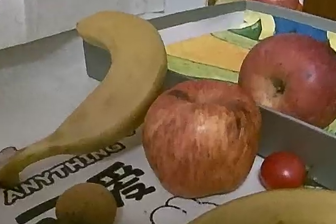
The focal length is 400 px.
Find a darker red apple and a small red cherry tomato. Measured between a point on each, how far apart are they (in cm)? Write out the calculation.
Darker red apple: at (294, 79), depth ≈ 21.6 cm
Small red cherry tomato: at (283, 170), depth ≈ 21.2 cm
Offset across the image ≈ 5.2 cm
Depth offset = 21.6 - 21.2 = 0.4 cm
Distance = √(offset across the image² + depth offset²) = √(5.2² + 0.4²) = 5.2 cm
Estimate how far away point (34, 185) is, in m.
0.227
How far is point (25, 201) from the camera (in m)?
0.214
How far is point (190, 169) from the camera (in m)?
0.191
